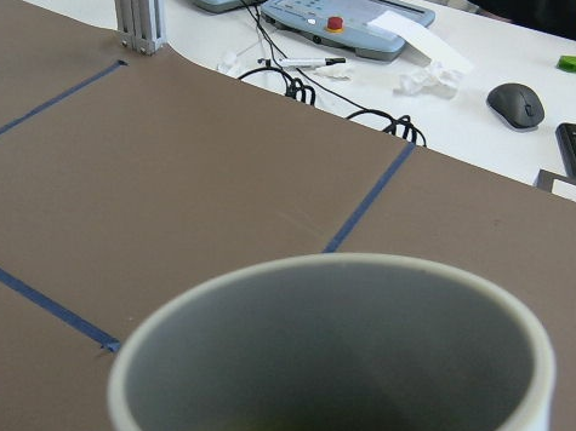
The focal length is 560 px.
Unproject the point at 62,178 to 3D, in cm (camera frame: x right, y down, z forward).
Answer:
(-23.6, -3.9, 58.1)

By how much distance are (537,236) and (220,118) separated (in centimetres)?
38.0

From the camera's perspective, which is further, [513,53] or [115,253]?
[513,53]

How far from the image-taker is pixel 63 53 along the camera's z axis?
770 mm

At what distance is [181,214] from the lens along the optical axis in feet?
1.818

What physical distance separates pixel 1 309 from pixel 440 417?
424 mm

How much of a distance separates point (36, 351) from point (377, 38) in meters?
0.822

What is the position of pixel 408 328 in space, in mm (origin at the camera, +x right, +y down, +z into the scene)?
(27, 26, 129)

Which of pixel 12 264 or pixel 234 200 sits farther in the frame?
pixel 234 200

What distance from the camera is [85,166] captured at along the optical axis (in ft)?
1.963

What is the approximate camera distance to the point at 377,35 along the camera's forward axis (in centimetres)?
103.8

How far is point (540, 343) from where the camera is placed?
18.9 cm

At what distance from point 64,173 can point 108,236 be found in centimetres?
11.2

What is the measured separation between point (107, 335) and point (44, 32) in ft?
1.832

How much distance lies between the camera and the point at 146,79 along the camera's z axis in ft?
2.409

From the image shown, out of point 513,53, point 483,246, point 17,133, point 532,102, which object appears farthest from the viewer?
point 513,53

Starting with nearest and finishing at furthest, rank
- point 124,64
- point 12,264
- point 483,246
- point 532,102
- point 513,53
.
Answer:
1. point 12,264
2. point 483,246
3. point 124,64
4. point 532,102
5. point 513,53

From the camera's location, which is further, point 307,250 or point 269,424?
point 307,250

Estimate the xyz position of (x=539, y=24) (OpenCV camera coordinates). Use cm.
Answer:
(60.4, -46.0, 135.6)

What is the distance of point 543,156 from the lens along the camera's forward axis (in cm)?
84.8

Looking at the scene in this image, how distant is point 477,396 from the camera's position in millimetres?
123

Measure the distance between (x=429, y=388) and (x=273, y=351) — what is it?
3.7cm

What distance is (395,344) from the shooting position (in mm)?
132
